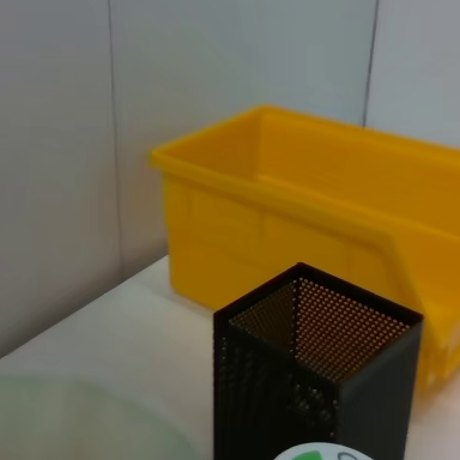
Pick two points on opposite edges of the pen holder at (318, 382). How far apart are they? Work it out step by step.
True size ≈ 9.5 cm
Edges: (213, 364), (416, 364)
Apparent size = 416 − 213 = 203 px
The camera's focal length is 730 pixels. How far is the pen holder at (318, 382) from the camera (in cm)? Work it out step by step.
Distance = focal length × true size / apparent size = 730 × 9.5 / 203 = 34.2 cm
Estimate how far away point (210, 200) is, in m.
0.492
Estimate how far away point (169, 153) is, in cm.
52.1
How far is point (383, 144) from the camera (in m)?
0.529
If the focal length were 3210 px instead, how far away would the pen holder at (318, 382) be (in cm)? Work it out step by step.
Distance = focal length × true size / apparent size = 3210 × 9.5 / 203 = 150.2 cm
